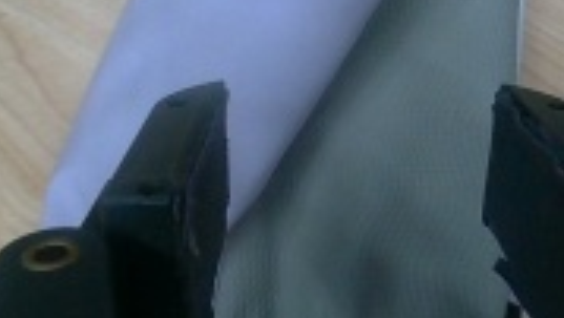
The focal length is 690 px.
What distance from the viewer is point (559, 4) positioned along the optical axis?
188 millimetres

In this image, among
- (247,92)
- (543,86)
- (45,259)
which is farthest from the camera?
(543,86)

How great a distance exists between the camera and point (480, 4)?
0.161 meters

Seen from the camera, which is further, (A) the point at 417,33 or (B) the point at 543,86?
(B) the point at 543,86

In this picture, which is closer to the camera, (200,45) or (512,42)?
(200,45)

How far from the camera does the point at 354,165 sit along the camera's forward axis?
0.147m

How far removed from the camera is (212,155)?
0.090 m

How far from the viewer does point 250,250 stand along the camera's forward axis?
0.138 meters

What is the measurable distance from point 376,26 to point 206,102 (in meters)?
0.077

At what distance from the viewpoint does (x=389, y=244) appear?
0.135 metres

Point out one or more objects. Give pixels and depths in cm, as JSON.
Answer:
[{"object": "glove", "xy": [341, 96], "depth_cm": 15.4}]

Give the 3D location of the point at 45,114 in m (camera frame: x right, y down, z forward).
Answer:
(-0.063, -0.012, 0.183)

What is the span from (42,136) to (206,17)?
0.065 metres

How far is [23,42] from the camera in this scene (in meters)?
0.191

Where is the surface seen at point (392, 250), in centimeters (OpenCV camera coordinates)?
(2.2, 1.8, 13.5)

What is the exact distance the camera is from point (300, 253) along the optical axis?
138 mm

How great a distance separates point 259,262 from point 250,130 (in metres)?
0.027
